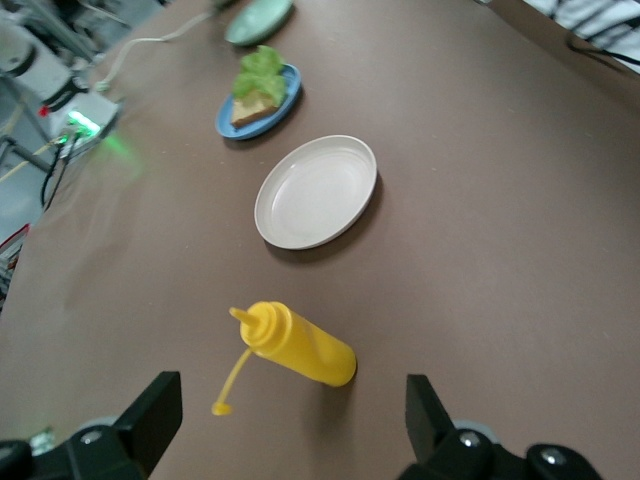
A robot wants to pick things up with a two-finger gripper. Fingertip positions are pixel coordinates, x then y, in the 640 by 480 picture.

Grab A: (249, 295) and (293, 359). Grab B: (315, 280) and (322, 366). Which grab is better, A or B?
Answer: A

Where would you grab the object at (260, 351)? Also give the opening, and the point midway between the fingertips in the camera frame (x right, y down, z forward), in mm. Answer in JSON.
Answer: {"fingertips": [[269, 285], [272, 372]], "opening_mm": 77, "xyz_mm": [-42, 69, 316]}

